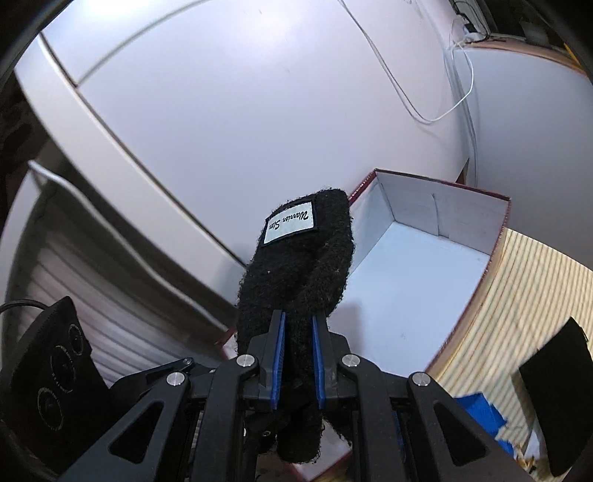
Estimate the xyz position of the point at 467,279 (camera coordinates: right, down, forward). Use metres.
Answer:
(0.205, 0.028, 0.221)

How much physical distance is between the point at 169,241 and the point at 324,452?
10.16 inches

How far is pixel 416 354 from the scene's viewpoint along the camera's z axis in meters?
0.208

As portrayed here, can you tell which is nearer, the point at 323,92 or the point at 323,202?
the point at 323,202

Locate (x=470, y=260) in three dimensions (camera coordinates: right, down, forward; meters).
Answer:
(0.220, 0.005, 0.230)

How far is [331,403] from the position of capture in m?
0.061

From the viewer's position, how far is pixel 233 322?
0.832 ft

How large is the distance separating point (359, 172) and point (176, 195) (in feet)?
0.713

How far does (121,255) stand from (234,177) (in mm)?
218

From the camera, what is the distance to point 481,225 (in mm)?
197

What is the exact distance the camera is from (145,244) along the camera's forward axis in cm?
17.0

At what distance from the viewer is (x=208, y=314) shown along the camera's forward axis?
247mm

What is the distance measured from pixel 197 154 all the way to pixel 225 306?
0.518 feet

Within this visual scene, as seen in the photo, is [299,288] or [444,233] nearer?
[299,288]

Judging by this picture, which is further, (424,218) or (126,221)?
(424,218)

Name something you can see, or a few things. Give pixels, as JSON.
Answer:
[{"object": "black pouch", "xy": [552, 393]}, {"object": "blue cloth", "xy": [478, 412]}]

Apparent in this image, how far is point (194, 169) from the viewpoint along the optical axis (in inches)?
6.85

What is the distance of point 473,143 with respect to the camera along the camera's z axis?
42.6 cm
